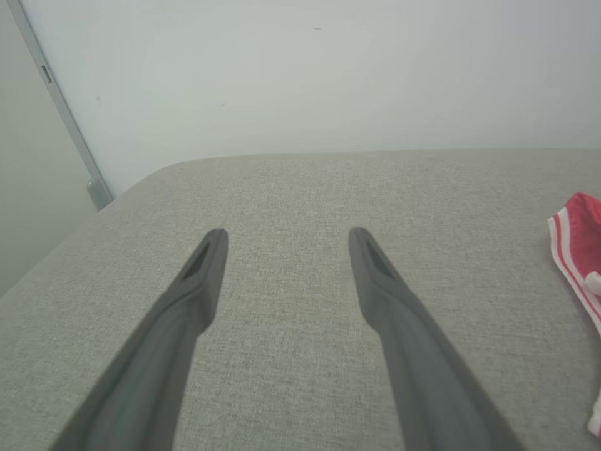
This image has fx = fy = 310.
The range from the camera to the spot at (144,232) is 0.337 metres.
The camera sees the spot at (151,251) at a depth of 0.304 metres.
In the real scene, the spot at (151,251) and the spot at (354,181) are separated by 0.238 metres, point to point.
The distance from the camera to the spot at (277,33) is 0.537 metres.
